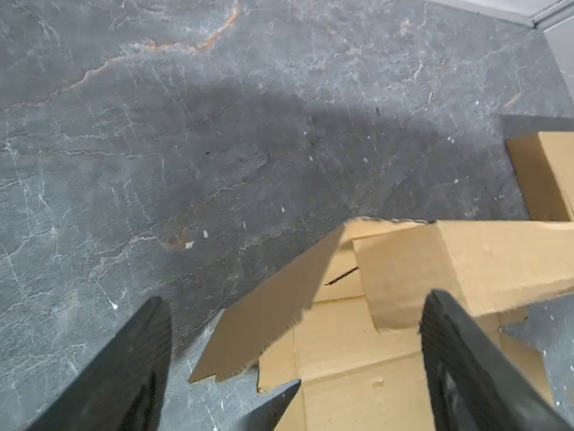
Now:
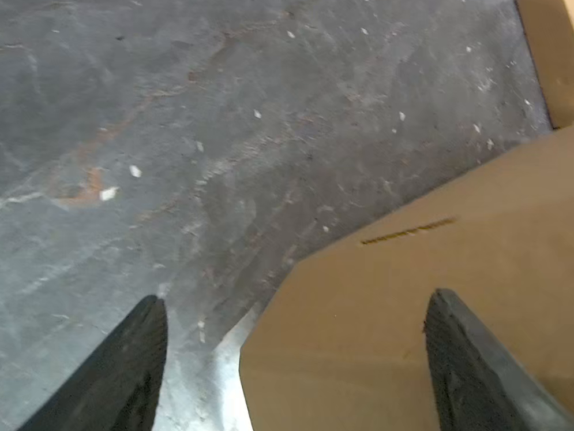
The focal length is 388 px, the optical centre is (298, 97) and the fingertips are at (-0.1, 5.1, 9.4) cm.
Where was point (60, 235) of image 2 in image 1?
[161, 264]
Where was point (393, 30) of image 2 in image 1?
[388, 161]
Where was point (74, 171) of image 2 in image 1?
[173, 228]
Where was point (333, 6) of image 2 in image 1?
[343, 140]
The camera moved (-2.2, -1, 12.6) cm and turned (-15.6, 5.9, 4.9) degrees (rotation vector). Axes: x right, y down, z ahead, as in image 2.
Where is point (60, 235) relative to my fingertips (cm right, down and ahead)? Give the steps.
In image 1: (161, 264)
Lens distortion: small
With the camera's turn undone = (161, 264) rotated by (15.6, -5.9, -4.9) degrees = (137, 165)
Disparity in x = 137 - 60 = 77 px
Pixels from centre = 137 - 298 = -161 px
Depth = (focal length * move right - pixels from centre * move ahead) / disparity = (388 * (-2.2) - (-161) * 12.6) / 77 = (-853.6 - (-2028.6)) / 77 = 1175 / 77 = 15.3 cm
Right of the camera ≈ -9.4 cm
Down from the camera ≈ 5.1 cm
Offset = (right, down, depth) - fingertips = (-9.4, 5.1, 15.3) - (-0.1, 5.1, 9.4) = (-9.3, 0.0, 5.9) cm
Would the fingertips close on that exact spot? no
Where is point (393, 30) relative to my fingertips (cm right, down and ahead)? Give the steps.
In image 1: (388, 161)
Lens distortion: small
With the camera's turn undone = (388, 161) rotated by (15.6, -5.9, -4.9) degrees = (347, 48)
Disparity in x = 347 - 393 = -46 px
Pixels from centre = 347 - 298 = 49 px
Depth = (focal length * move right - pixels from centre * move ahead) / disparity = (388 * (-2.2) - 49 * 12.6) / (-46) = (-853.6 - 617.4) / (-46) = -1471 / (-46) = 32.0 cm
Right of the camera ≈ 7.8 cm
Down from the camera ≈ -5.1 cm
Offset = (right, down, depth) - fingertips = (7.8, -5.1, 32.0) - (-0.1, 5.1, 9.4) = (7.9, -10.2, 22.6) cm
Would the fingertips close on that exact spot? no
